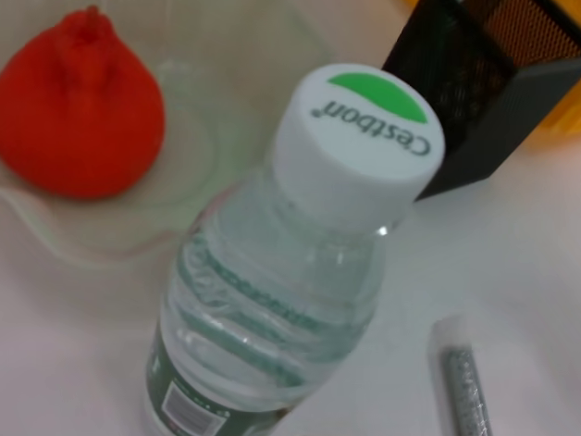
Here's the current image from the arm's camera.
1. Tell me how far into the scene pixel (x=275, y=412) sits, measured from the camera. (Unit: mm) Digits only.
172
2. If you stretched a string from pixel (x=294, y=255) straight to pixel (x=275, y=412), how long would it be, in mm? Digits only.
71
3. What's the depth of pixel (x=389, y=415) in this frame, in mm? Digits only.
265
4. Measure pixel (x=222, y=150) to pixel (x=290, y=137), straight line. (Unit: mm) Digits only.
223
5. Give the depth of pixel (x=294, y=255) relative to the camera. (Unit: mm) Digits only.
123
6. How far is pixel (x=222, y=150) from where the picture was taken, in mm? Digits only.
326
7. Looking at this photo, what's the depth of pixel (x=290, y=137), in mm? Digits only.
107
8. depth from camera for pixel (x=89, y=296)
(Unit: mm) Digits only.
256
